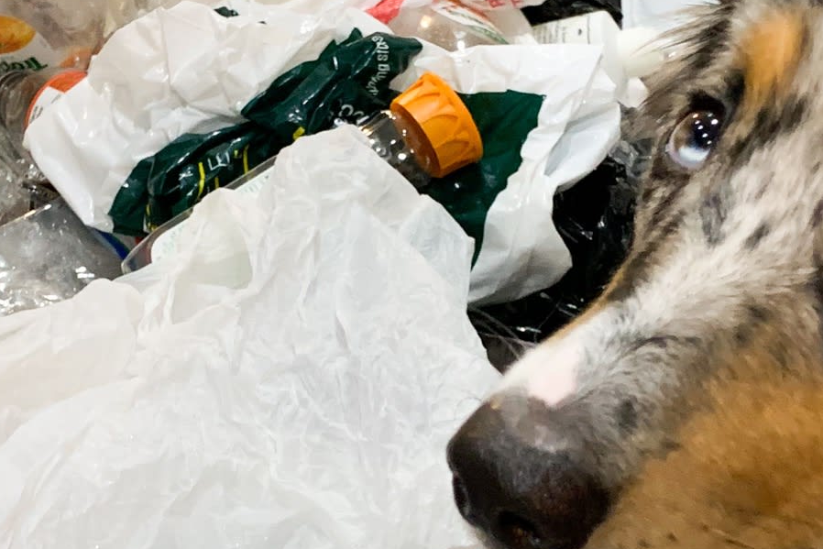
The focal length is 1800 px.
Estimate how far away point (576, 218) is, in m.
0.738
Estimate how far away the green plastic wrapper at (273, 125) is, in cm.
71.8
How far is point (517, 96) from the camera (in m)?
0.730
